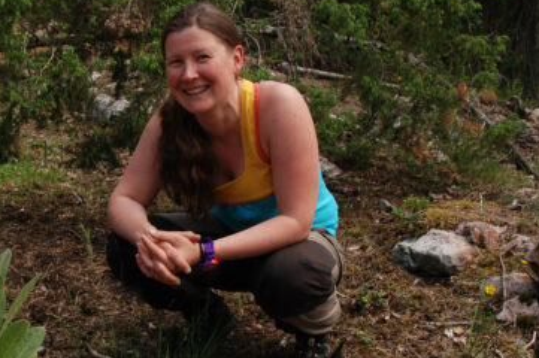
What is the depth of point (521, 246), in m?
3.984
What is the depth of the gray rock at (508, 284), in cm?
353.9
